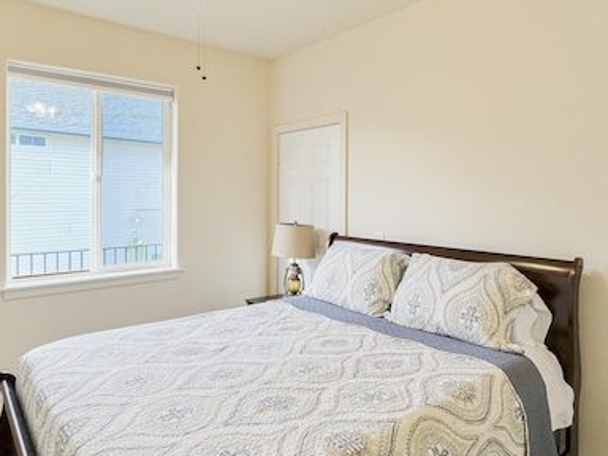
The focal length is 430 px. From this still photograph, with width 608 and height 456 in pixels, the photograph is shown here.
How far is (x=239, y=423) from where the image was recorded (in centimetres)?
134

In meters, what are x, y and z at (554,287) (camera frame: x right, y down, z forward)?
(1.19, 0.28, 2.13)

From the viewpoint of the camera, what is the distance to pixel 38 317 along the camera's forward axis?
2.88m

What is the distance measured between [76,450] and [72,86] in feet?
8.67

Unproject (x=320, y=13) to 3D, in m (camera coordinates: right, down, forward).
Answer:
(0.11, -1.47, 2.94)

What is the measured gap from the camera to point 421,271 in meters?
2.38

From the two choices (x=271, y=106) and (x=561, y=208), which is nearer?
(x=561, y=208)

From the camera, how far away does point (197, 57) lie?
3.51 m

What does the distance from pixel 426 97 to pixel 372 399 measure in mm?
1993

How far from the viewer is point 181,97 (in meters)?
3.46

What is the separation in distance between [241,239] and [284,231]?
660 mm

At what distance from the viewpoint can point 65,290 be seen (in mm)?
2973

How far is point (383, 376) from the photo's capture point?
1.69 metres

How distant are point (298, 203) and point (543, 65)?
205 cm

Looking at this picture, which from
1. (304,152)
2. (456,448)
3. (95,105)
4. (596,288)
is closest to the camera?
(456,448)

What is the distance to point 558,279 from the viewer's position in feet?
6.97

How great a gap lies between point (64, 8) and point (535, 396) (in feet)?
11.5

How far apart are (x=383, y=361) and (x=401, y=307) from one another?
1.79 ft

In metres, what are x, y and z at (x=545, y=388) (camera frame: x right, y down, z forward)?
(1.01, 0.67, 1.88)

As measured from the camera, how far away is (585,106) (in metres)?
2.13

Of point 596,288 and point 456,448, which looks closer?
point 456,448

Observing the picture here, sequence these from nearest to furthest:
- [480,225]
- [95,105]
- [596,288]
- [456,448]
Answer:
[456,448] < [596,288] < [480,225] < [95,105]

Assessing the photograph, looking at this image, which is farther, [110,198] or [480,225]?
[110,198]
